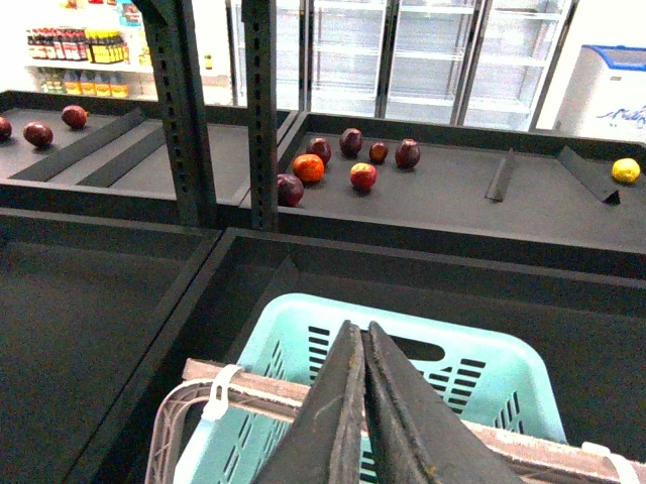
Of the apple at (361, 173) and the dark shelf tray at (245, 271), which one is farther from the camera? The apple
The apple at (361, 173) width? 7.3 cm
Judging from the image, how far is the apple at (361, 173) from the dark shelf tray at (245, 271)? 48.3 cm
